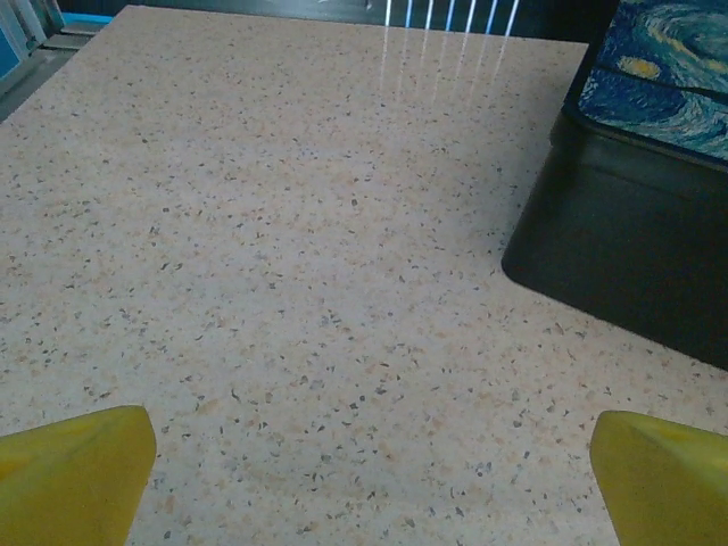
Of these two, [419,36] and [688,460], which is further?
[419,36]

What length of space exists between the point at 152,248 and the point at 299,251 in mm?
71

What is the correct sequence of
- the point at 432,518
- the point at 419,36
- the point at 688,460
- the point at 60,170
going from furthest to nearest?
1. the point at 419,36
2. the point at 60,170
3. the point at 432,518
4. the point at 688,460

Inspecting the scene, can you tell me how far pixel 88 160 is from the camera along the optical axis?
0.252 meters

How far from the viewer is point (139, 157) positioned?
257mm

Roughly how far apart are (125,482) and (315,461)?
79 mm

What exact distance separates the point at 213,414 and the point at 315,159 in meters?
0.159

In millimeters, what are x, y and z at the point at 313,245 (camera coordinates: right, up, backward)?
(-25, 13, -220)

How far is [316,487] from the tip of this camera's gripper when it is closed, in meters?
0.070

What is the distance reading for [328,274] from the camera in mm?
208

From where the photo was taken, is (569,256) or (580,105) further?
(569,256)

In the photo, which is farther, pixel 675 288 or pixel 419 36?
pixel 419 36

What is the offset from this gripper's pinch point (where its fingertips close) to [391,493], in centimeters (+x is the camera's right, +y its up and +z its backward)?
(0.8, -4.0, -5.6)

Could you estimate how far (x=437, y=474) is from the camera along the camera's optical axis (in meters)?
0.154

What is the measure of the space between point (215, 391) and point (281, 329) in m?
0.036

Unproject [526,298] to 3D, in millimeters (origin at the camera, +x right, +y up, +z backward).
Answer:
(76, -12, -207)

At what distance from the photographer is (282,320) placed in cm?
19.1

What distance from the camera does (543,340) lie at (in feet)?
0.629

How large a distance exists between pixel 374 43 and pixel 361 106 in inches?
4.09

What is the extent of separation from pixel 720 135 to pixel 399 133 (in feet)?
0.576

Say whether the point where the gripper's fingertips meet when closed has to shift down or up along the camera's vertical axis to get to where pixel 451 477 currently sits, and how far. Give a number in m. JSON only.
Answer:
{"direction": "down", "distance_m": 0.037}

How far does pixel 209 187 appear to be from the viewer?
24.3 centimetres

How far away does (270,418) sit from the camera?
0.163 m

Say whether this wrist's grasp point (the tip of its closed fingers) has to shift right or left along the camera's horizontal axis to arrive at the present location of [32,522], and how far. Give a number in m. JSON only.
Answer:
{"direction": "left", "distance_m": 0.049}

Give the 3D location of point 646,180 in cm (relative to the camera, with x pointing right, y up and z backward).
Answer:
(9.6, 3.1, -14.9)

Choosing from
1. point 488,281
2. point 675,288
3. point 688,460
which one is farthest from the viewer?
point 488,281

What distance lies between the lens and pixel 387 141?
28.1cm
